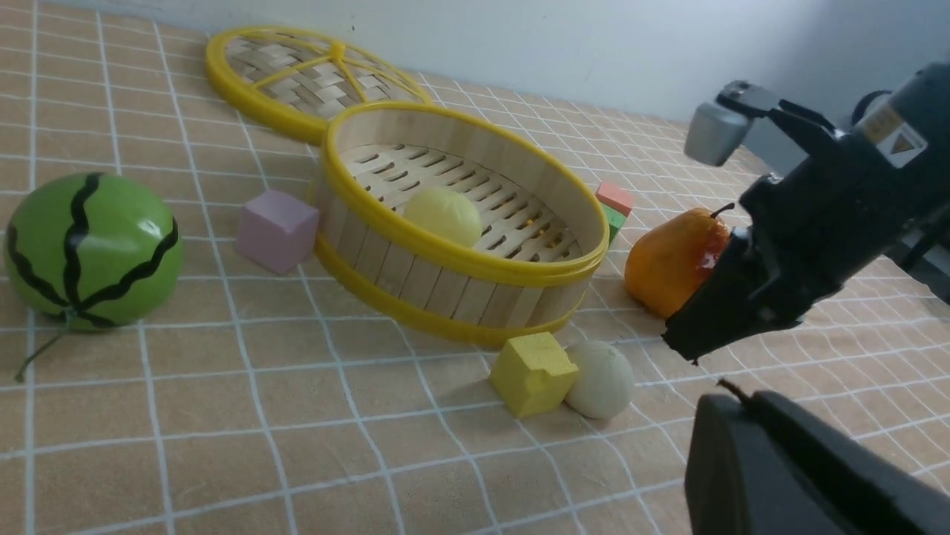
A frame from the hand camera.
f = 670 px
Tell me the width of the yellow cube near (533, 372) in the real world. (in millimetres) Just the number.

49

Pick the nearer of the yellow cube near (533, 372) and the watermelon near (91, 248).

watermelon

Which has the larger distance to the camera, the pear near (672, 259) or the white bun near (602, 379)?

pear

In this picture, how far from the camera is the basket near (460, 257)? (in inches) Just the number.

15.8

